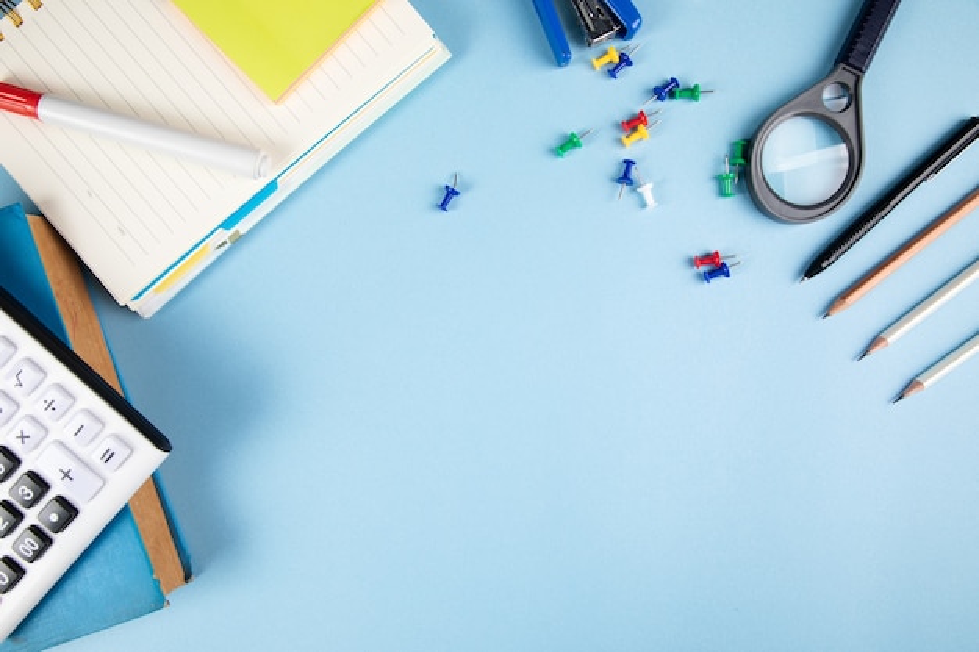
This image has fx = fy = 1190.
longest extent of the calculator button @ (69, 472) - 2.8 cm
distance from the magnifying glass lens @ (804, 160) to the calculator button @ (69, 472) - 36.5 cm
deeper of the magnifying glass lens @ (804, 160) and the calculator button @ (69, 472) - the magnifying glass lens
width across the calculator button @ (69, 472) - 1.5 cm
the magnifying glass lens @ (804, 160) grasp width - 4.4 cm
